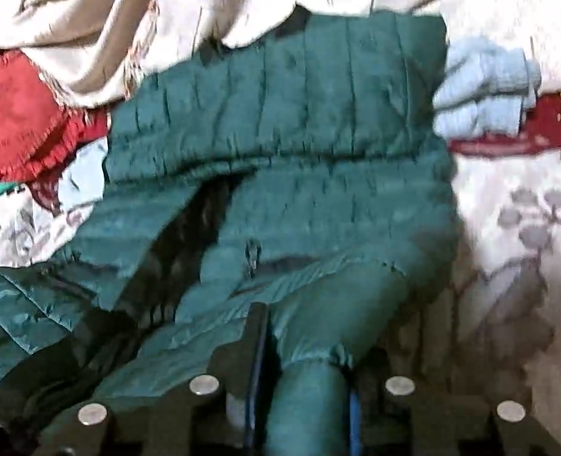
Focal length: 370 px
Give me the range from the camera to point 482,101. Tell me briefly.
It's about 32.4 centimeters away.

How far away from the viewer does point 11,24 sit? Tell me briefly.
About 62.5 centimeters.

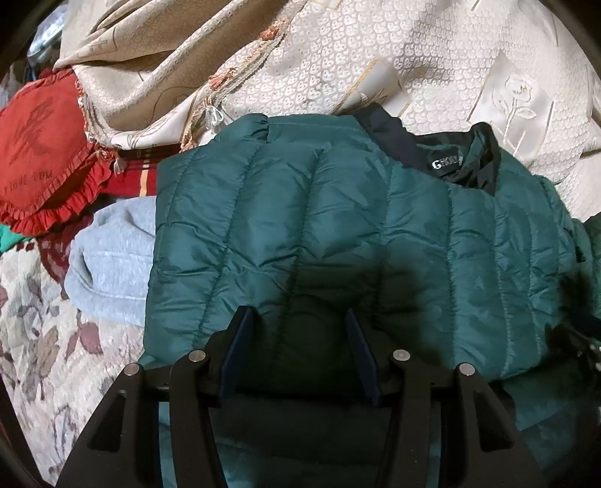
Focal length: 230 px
Give me the range from the camera to point 123,134. Tell me briefly.
It's about 21.3 centimeters away.

How far away from the viewer does point 230,234 sit? Tell me briefly.
About 13.7 centimeters.

